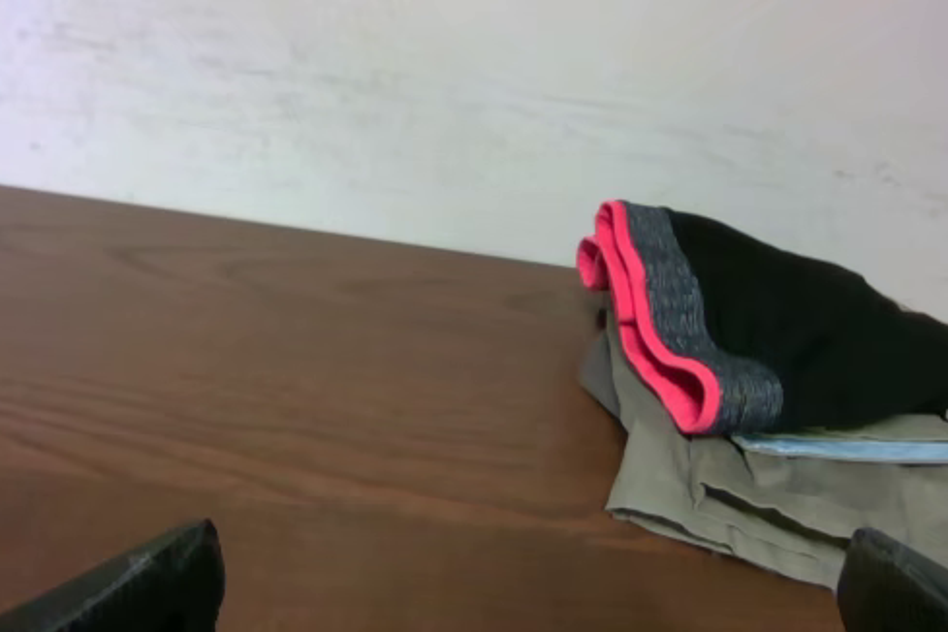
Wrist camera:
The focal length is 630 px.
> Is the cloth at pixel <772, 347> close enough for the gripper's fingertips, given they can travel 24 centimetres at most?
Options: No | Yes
No
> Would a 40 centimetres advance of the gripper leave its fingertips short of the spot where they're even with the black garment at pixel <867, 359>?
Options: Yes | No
No
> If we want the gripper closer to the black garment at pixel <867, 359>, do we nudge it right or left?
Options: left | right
right
